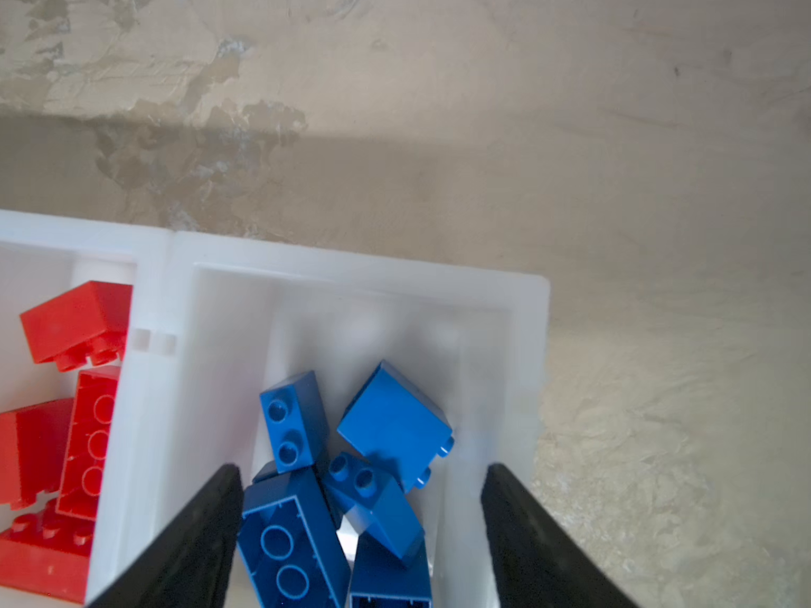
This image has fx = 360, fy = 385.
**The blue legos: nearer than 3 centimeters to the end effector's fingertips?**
No.

